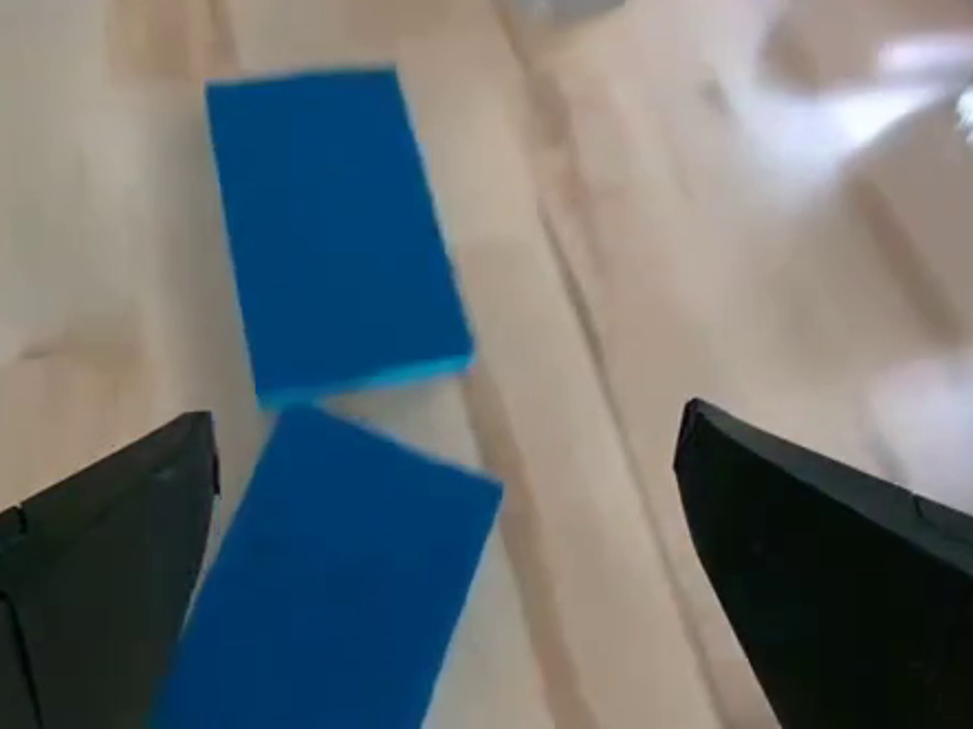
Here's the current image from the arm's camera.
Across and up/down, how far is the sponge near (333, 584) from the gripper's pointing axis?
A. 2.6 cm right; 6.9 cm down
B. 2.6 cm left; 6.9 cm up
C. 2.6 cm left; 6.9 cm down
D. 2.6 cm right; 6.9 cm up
C
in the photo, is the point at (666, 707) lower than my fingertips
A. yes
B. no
A
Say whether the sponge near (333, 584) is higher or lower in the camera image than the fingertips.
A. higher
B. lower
B
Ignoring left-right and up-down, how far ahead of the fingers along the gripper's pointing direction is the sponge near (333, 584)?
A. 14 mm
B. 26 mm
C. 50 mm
C
